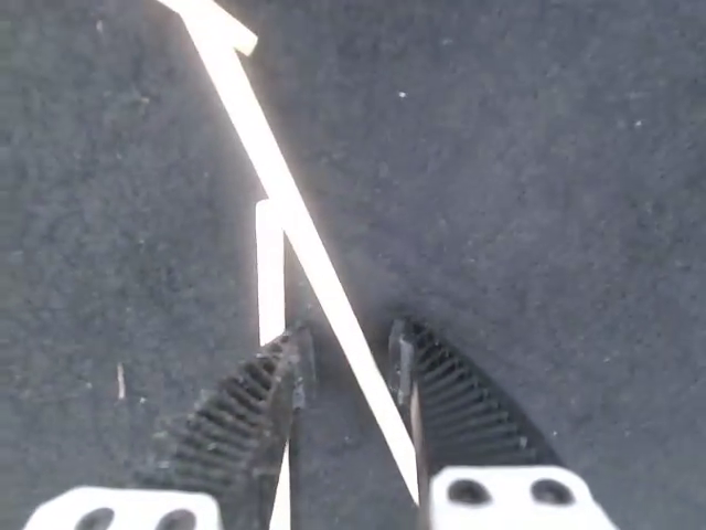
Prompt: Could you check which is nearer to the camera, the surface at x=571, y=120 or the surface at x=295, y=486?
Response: the surface at x=571, y=120

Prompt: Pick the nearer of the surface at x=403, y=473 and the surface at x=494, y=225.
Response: the surface at x=494, y=225

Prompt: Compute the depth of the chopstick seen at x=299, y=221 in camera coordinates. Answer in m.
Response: 0.123 meters

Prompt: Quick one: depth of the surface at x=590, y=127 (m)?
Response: 0.118 meters

